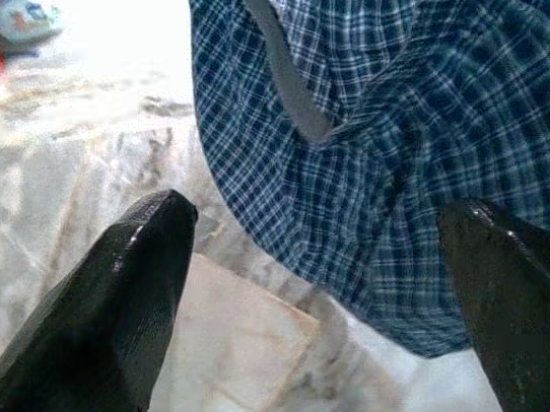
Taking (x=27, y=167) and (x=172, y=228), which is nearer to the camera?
(x=172, y=228)

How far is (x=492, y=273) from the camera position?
0.257ft

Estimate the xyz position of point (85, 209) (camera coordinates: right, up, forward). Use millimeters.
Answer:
(-472, -9, 1035)

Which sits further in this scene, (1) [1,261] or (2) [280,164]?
(1) [1,261]

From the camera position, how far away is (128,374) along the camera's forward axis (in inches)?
2.66

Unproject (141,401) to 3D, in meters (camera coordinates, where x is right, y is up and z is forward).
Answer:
(-0.023, -0.034, 0.072)

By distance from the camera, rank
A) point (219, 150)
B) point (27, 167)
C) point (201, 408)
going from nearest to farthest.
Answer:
point (219, 150)
point (201, 408)
point (27, 167)

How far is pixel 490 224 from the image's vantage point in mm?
80

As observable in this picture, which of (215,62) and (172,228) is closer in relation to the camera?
(172,228)

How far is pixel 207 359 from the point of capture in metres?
0.79

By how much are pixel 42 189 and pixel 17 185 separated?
0.245ft

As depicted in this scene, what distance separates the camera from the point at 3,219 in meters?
1.03

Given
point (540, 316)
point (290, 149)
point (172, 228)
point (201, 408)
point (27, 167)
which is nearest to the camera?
point (540, 316)

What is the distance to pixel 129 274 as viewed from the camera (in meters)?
0.07

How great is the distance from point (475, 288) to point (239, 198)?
378 millimetres

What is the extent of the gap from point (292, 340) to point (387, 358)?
0.18m

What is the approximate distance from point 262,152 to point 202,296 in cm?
54.5

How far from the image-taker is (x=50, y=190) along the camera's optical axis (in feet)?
3.56

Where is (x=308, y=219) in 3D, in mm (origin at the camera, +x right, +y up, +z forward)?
(31, -12, 374)

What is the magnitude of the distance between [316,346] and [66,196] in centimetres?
73.6

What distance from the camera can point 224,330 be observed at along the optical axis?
2.694 feet

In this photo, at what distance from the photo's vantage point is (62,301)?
6.2 cm

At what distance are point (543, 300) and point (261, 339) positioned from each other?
78.3cm
